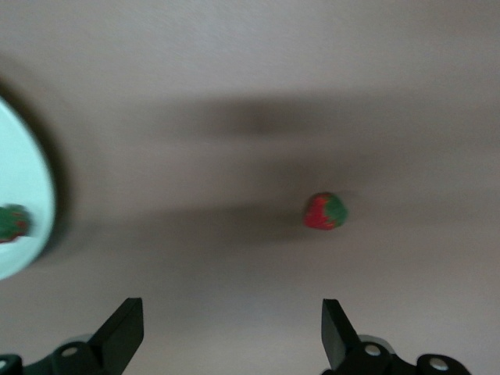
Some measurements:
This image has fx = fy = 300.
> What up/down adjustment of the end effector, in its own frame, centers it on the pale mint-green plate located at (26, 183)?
up 6.0 cm
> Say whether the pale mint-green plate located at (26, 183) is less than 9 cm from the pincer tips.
no
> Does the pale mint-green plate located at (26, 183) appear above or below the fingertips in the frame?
above
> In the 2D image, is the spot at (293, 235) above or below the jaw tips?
above
